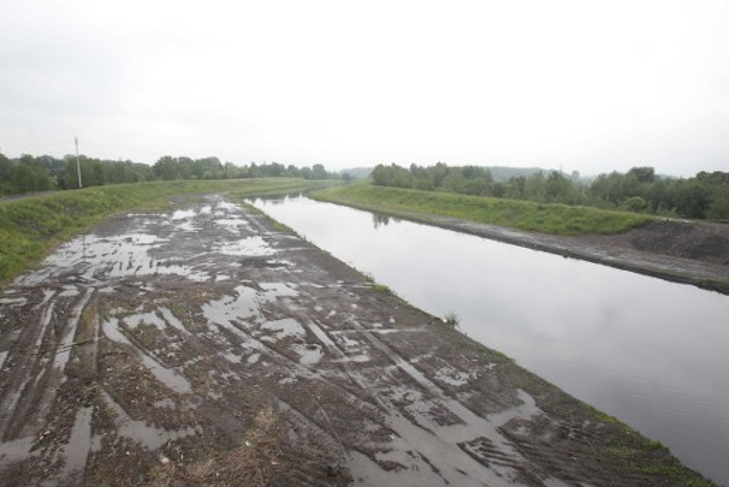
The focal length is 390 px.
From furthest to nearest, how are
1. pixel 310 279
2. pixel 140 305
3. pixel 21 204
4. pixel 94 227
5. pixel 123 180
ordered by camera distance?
pixel 123 180 → pixel 94 227 → pixel 21 204 → pixel 310 279 → pixel 140 305

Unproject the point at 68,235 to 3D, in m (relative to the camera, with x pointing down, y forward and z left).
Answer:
(-0.47, 22.62, 17.90)

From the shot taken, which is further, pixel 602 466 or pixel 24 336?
pixel 24 336

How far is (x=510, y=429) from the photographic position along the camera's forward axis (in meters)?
6.91

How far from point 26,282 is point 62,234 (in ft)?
36.7

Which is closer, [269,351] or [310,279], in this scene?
[269,351]

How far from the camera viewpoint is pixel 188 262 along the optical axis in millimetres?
17407

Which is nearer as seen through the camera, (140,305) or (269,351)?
(269,351)

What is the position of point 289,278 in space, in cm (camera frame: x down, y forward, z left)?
(138, 1547, 303)

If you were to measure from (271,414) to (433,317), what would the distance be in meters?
6.26

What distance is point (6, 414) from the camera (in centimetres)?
637

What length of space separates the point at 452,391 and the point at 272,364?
12.7 ft

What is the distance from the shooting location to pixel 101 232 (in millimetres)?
24549

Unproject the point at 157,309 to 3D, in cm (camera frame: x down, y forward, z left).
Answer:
(198, 1151, 626)

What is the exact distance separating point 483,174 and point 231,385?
239ft

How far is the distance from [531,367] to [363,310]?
4.90 metres

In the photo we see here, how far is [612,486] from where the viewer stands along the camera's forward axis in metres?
5.73

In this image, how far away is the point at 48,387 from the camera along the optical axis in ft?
23.7

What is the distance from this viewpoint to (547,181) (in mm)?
45999

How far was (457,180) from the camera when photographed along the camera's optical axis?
6161cm

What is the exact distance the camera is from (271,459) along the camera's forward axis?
5787 millimetres

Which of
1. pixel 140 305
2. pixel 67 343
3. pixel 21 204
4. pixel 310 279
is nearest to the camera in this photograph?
pixel 67 343

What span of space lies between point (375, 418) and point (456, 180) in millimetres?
58021
